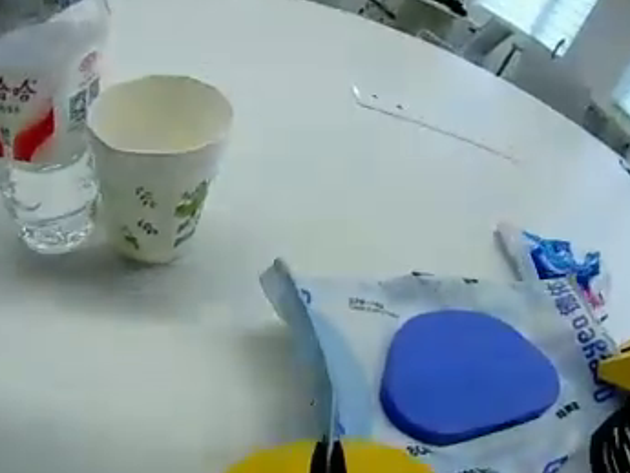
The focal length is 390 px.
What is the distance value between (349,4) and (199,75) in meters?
3.013

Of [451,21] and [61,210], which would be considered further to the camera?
[451,21]

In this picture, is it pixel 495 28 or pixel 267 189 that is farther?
pixel 495 28

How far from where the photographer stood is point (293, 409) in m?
0.163

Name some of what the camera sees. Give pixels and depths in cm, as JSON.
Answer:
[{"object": "bag", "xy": [464, 384], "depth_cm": 15.7}]

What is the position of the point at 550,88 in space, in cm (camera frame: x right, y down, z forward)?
(103.9, -69.0, 140.5)

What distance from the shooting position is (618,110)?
78.92 inches

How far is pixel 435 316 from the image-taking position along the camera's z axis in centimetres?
18.3

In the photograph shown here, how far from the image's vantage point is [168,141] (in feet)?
0.564

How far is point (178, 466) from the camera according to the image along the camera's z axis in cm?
12.8

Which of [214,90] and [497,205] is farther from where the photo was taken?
[497,205]

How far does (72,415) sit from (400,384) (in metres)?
0.143

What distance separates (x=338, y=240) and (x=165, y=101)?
139 millimetres

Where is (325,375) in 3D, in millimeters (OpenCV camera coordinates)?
(4, 51, 135)

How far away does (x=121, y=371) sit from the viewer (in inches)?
5.82

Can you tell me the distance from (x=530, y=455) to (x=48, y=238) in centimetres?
26.6

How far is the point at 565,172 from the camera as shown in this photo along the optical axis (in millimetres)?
593

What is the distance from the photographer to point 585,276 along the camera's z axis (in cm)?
30.4
